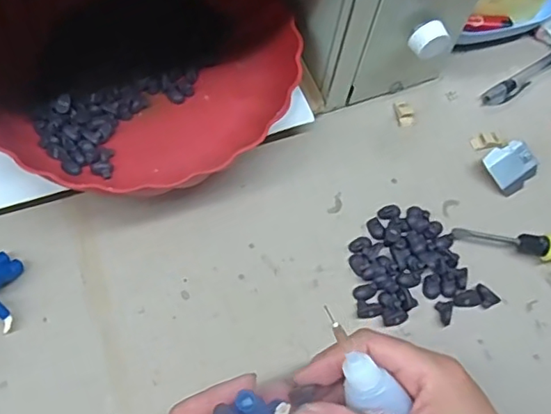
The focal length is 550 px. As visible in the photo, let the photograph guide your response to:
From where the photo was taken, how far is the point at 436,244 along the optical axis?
40.9cm

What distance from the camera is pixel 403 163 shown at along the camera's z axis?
449 mm

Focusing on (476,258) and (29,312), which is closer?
(29,312)

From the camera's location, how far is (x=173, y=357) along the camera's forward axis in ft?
1.17

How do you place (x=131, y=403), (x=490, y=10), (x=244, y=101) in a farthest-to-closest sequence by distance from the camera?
(x=490, y=10)
(x=244, y=101)
(x=131, y=403)

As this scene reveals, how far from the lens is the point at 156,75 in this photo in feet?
1.43

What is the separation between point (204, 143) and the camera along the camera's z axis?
0.42 metres

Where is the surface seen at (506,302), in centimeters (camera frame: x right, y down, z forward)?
(15.5, 6.4, 40.1)

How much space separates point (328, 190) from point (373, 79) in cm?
10.2

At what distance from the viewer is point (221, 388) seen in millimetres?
302

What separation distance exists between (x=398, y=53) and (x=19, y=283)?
1.088 feet

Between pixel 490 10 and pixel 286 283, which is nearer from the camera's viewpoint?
pixel 286 283

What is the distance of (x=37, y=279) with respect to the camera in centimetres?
37.1

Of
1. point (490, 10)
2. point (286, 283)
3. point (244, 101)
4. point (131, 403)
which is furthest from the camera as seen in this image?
point (490, 10)

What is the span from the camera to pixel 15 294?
36.2cm

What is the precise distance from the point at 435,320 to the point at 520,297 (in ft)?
0.20

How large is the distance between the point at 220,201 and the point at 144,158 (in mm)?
66

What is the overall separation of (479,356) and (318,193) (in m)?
0.15

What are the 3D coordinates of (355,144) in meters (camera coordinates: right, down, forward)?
(0.062, -0.050, 0.452)

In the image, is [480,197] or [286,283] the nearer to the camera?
[286,283]

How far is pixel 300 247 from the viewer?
15.92 inches

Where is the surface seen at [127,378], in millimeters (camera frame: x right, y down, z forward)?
(-97, 111, 348)

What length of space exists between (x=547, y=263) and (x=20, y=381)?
1.213 ft
